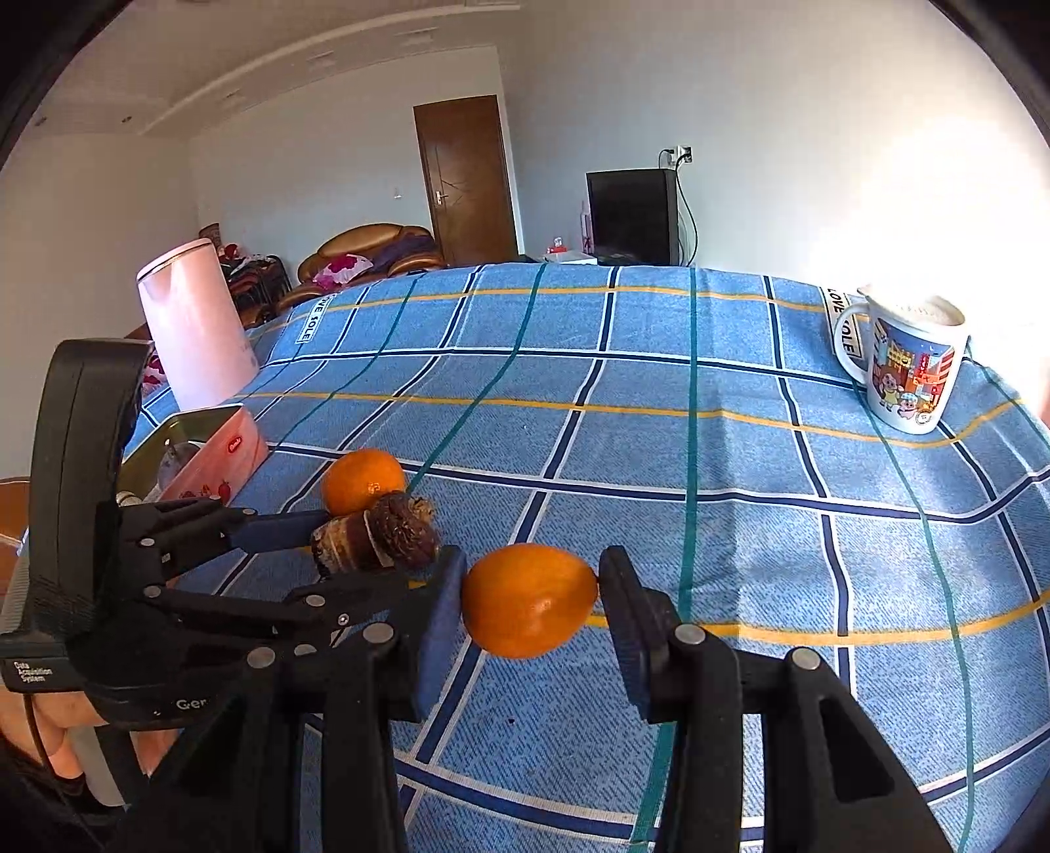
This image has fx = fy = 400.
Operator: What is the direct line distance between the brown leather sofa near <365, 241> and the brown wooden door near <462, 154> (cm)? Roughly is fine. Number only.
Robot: 144
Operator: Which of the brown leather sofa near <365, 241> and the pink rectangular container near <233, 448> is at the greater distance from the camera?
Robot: brown leather sofa
